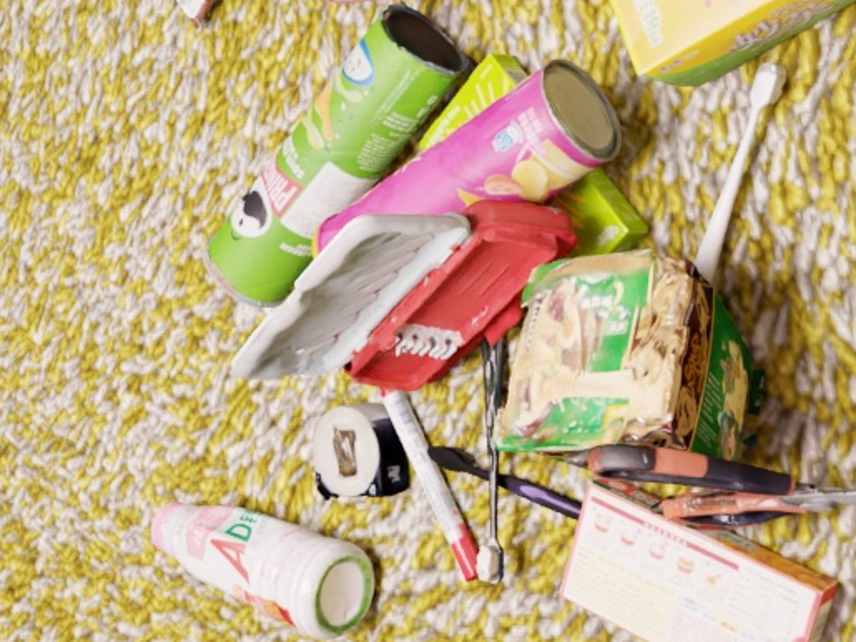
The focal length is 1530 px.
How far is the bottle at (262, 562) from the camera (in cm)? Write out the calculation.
Edge pixels: (150, 527), (373, 600)
Actual size parallel to the image plane ≈ 17.0 cm
Size in the image = √((373 − 150)² + (600 − 527)²) = 235 px
Depth = focal length × actual size / size in the image = 1530 × 17.0 / 235 = 110.7 cm
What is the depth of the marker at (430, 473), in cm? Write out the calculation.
Edge pixels: (389, 391), (478, 578)
Actual size parallel to the image plane ≈ 14.0 cm
Size in the image = √((478 − 389)² + (578 − 391)²) = 207 px
Depth = focal length × actual size / size in the image = 1530 × 14.0 / 207 = 103.5 cm
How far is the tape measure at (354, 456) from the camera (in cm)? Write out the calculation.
Edge pixels: (309, 459), (407, 459)
Actual size parallel to the image plane ≈ 6.8 cm
Size in the image = 407 − 309 = 98 px
Depth = focal length × actual size / size in the image = 1530 × 6.8 / 98 = 106.2 cm
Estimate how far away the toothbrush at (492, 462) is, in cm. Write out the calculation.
Edge pixels: (492, 340), (492, 583)
Actual size parallel to the image plane ≈ 15.7 cm
Size in the image = 583 − 340 = 243 px
Depth = focal length × actual size / size in the image = 1530 × 15.7 / 243 = 98.9 cm
